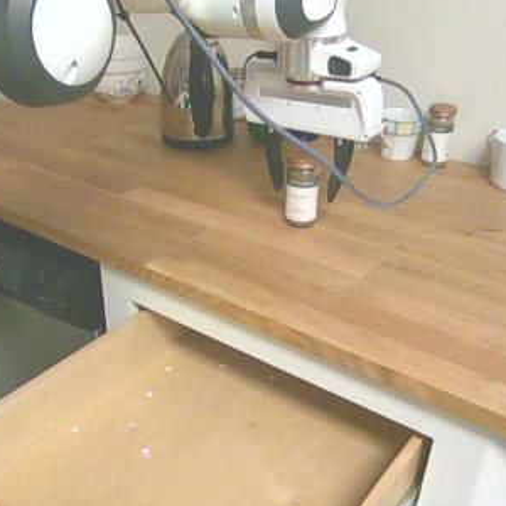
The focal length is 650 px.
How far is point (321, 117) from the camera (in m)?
0.85
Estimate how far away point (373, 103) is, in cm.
80.1
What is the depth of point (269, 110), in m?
0.90
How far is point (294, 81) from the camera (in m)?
0.84
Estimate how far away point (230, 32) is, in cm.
76.3
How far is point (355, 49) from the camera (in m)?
0.80
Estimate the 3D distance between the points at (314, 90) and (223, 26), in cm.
15.6
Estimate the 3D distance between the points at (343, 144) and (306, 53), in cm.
12.7
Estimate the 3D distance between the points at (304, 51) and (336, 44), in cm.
4.0
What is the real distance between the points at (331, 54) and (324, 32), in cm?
2.7
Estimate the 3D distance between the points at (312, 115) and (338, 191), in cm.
11.1
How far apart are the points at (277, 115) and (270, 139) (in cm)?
4.1
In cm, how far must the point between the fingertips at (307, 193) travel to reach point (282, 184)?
4.1
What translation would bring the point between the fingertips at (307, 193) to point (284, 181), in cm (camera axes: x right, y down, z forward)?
-3.1, -2.0, 1.8
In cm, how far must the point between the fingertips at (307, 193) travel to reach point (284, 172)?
4.6
